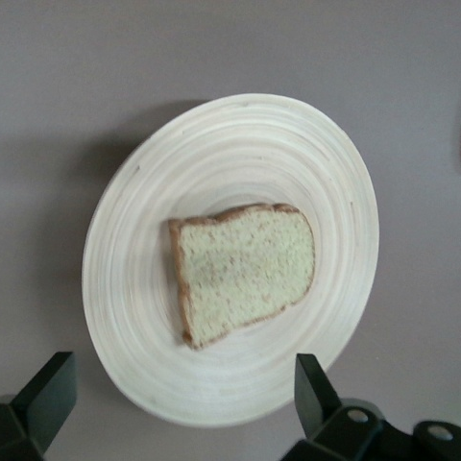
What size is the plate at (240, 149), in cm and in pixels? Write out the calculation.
Actual size: about 29.9 cm
Opposite edges: (230, 96), (230, 424)
Size in pixels = 424 - 96 = 328 px
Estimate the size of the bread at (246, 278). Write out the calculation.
Actual size: about 11.2 cm
Opposite edges: (235, 208), (254, 322)
Size in pixels = sqrt((254 - 235)^2 + (322 - 208)^2) = 116 px
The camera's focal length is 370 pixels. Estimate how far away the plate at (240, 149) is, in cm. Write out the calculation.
Depth = focal length * actual size / size in pixels = 370 * 29.9 / 328 = 33.7 cm
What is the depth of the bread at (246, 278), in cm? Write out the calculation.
Depth = focal length * actual size / size in pixels = 370 * 11.2 / 116 = 35.7 cm
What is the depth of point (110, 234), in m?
0.277
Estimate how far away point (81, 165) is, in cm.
29.1
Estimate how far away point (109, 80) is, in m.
0.288
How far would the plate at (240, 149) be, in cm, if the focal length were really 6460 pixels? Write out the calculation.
Depth = focal length * actual size / size in pixels = 6460 * 29.9 / 328 = 588.9 cm
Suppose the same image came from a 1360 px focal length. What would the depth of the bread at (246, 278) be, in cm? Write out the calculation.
Depth = focal length * actual size / size in pixels = 1360 * 11.2 / 116 = 131.3 cm
